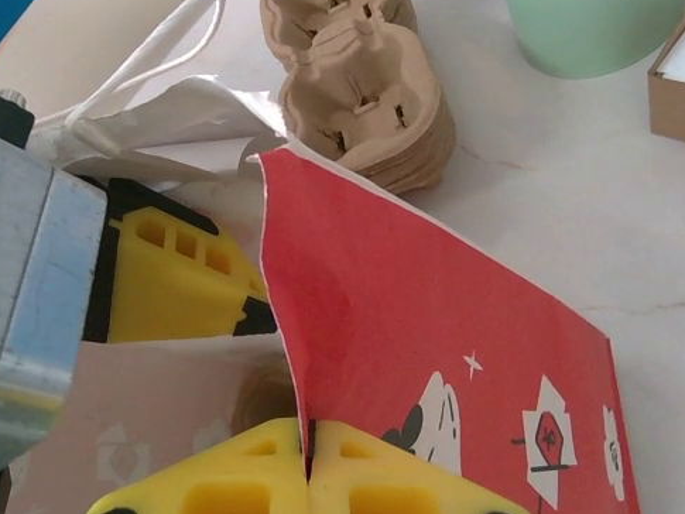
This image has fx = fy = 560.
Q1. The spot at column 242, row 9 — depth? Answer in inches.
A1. 24.5 in.

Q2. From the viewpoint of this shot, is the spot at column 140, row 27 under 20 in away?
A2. No.

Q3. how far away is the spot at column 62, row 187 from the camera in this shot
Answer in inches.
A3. 3.2 in.

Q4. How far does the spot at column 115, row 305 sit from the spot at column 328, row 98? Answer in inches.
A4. 10.6 in.

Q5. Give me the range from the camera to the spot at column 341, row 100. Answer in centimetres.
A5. 39.8 cm.

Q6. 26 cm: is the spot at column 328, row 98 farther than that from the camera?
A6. Yes.

